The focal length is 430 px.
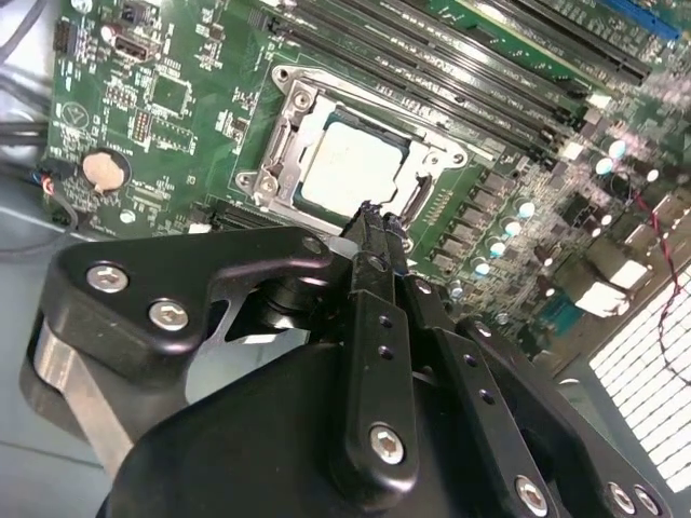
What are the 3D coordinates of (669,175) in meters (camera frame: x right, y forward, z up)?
(0.165, 0.214, 0.041)

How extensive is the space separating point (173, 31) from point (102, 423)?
17.7cm

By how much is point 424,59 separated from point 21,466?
21.4cm

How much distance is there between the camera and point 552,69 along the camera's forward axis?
17.2cm

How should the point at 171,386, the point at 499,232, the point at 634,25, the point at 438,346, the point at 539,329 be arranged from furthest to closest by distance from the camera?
the point at 539,329 → the point at 499,232 → the point at 634,25 → the point at 438,346 → the point at 171,386

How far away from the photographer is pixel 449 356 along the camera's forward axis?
9.1cm

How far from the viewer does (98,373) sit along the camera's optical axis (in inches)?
2.61

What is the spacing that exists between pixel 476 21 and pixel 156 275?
0.491ft

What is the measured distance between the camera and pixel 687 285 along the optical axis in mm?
203

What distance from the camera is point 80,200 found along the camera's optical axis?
22.8 centimetres

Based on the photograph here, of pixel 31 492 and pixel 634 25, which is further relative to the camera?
pixel 634 25

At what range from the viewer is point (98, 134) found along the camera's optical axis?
209 mm

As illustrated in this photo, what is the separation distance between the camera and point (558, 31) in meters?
0.177

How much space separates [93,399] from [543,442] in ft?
0.292

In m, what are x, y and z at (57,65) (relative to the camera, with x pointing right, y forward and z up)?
(-0.130, 0.193, 0.087)

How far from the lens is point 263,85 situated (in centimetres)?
19.7

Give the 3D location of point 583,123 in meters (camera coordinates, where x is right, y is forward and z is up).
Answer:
(0.106, 0.188, 0.059)

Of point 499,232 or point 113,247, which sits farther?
point 499,232

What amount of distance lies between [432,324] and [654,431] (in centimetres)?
16.1

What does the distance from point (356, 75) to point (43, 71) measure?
0.153 metres

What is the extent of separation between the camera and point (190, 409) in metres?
0.062

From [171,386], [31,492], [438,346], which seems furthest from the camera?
[31,492]
